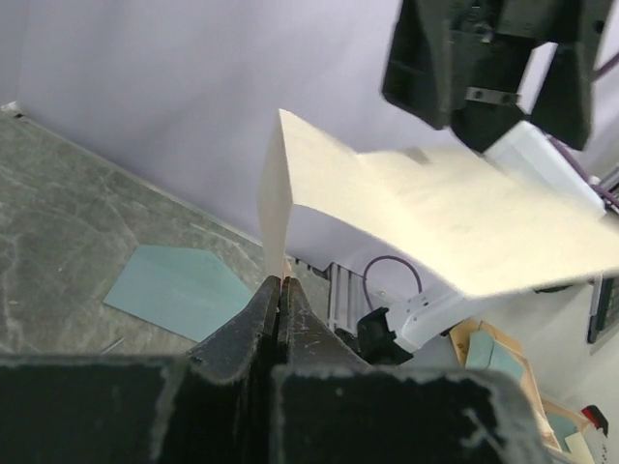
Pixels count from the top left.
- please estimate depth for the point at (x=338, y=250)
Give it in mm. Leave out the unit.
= 929
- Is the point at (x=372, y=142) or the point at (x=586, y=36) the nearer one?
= point at (x=586, y=36)
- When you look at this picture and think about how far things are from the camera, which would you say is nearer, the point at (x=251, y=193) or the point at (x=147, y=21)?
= point at (x=147, y=21)
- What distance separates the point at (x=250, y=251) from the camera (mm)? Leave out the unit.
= 826
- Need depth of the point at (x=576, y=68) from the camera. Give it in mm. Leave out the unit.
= 245
